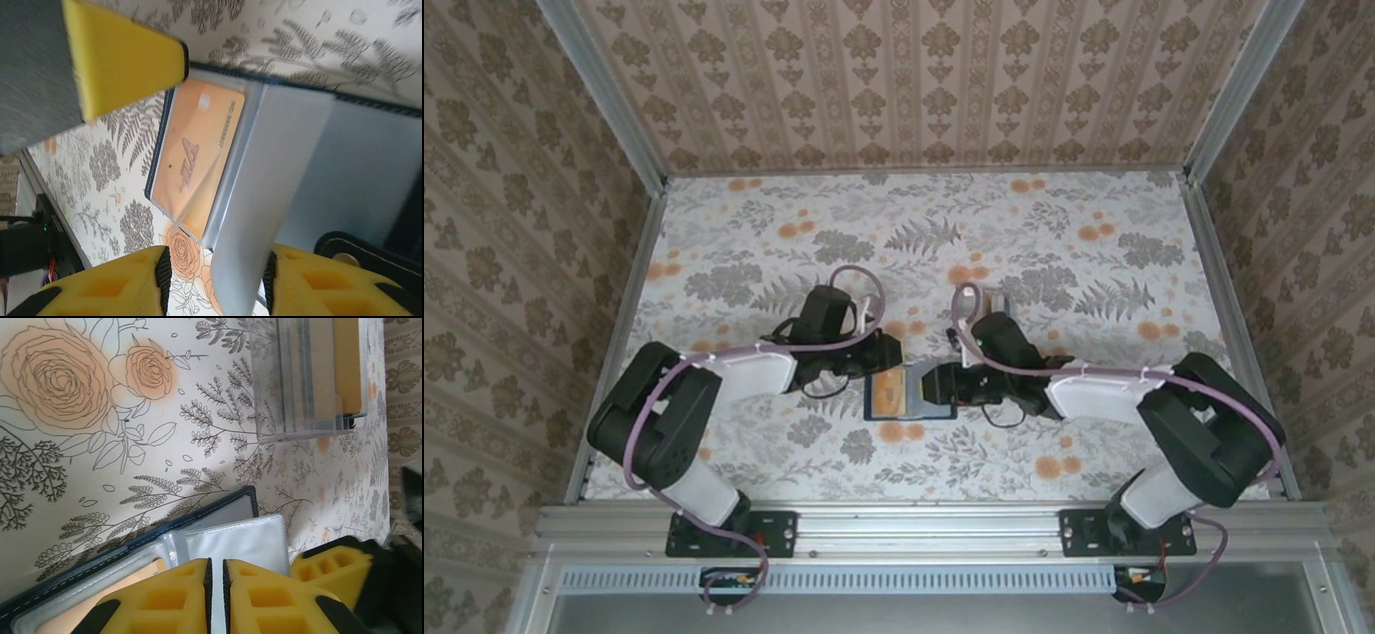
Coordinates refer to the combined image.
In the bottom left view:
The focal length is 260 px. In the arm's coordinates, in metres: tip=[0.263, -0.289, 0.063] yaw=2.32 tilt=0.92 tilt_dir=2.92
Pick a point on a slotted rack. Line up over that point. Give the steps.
Slotted rack: pixel (309, 377)
Where the gripper would land: (147, 548)
Error right in the image ≈ 0.113 m
Error up in the image ≈ 0.107 m
Image right, in the arm's axes = (cos(yaw), sin(yaw)) = (cos(2.32), sin(2.32)) = (-0.681, 0.732)
Image up, in the arm's axes = (-sin(yaw), cos(yaw)) = (-0.732, -0.681)
Move = error right × image right + error up × image up = 0.113 × (-0.681, 0.732) + 0.107 × (-0.732, -0.681) = (-0.155, 0.010) m
Goal = tip + move = (0.263, -0.289) + (-0.155, 0.010) = (0.108, -0.279) m
Distance to move = √((-0.155)² + 0.010²) = 0.155 m
Already lined up (within 0.02 m)? 0.155 ≥ 0.02, so no
